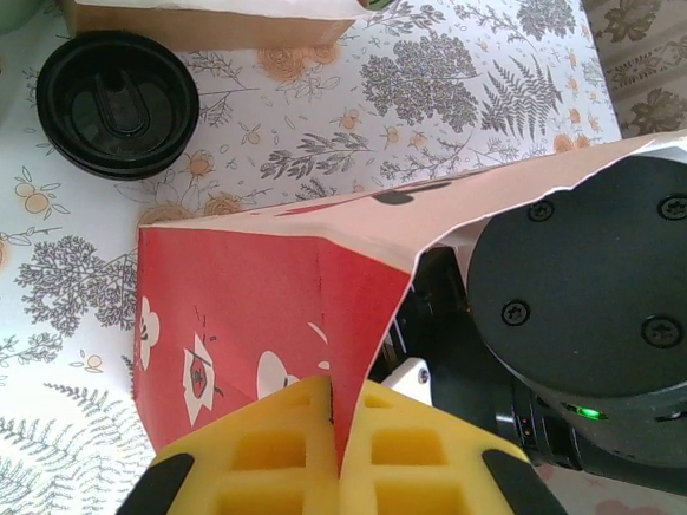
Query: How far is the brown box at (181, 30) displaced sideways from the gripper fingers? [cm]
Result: left: 10.2
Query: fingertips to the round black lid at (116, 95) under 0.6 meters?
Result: Yes.
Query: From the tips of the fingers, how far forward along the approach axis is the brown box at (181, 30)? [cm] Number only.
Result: 26.6
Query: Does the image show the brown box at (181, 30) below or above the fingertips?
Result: Above.
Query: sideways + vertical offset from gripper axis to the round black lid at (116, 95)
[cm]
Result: left: 13.8, then up: 2.3
